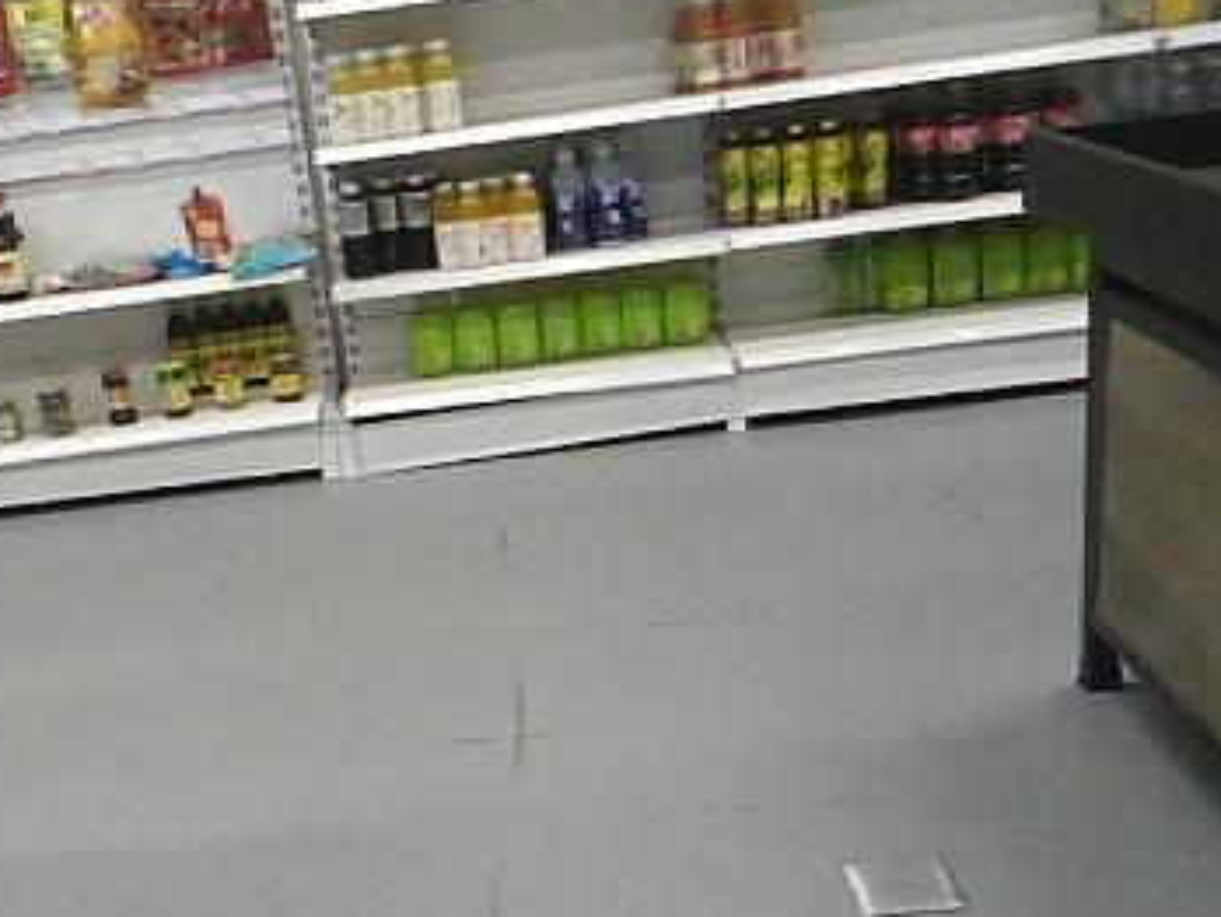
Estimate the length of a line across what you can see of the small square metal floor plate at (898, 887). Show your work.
Actual span ~ 11.5 cm
Opposite edges: (853, 891), (954, 883)
Span in the image = sqrt((954 - 853)**2 + (891 - 883)**2) = 101 px
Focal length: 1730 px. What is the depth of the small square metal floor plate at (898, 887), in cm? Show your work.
Depth = focal length * actual span / span in the image = 1730 * 11.5 / 101 = 197.0 cm
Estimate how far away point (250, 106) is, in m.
4.10
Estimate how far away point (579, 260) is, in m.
3.88
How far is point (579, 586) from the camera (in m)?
3.10
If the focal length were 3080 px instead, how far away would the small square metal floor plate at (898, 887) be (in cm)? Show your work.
Depth = focal length * actual span / span in the image = 3080 * 11.5 / 101 = 350.7 cm
